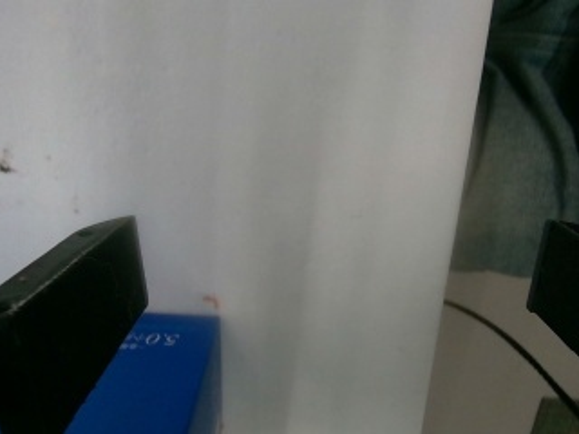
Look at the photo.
the surface at (348, 306) compared to the blue box at (158, 380), nearer: blue box at (158, 380)
camera depth of the surface at (17, 232) (m): 0.229
depth of the surface at (120, 22) (m): 0.201
true distance the surface at (440, 366) to the blue box at (158, 380) (m): 0.971
sensor-to-surface at (160, 44) distance (m): 0.204
